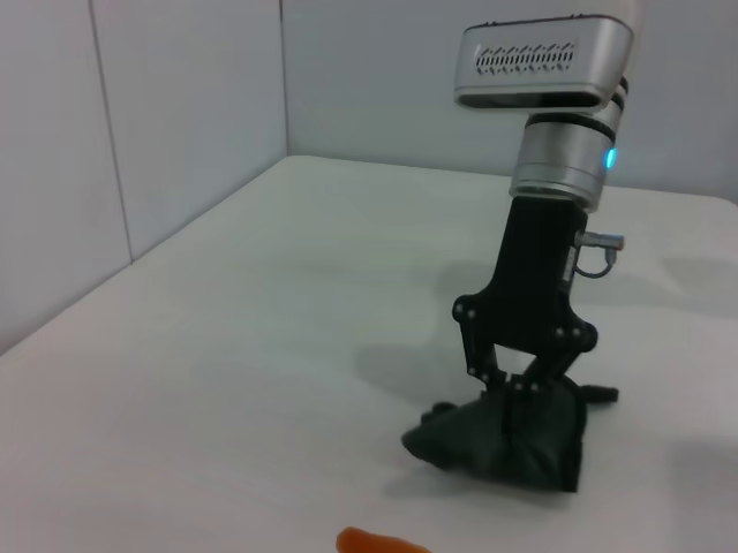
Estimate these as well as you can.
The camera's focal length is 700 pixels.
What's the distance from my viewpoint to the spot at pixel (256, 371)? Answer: 54.0cm
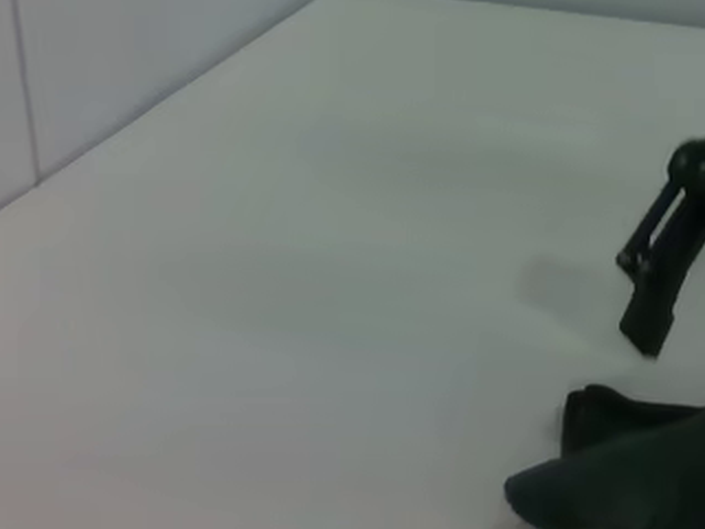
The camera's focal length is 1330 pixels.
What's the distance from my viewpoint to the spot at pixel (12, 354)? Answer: 58.0cm
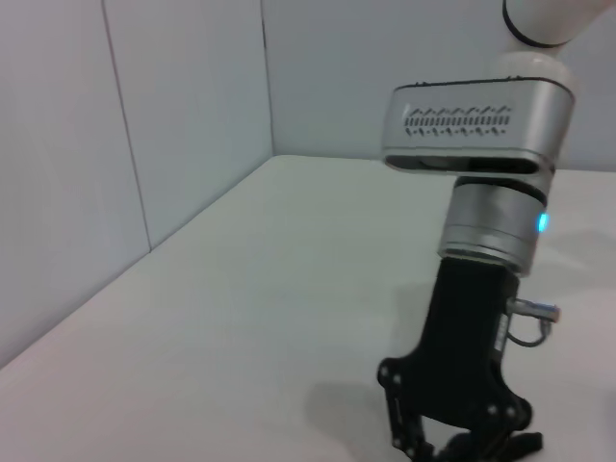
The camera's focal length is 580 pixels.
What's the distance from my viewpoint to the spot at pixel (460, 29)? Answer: 83.8cm
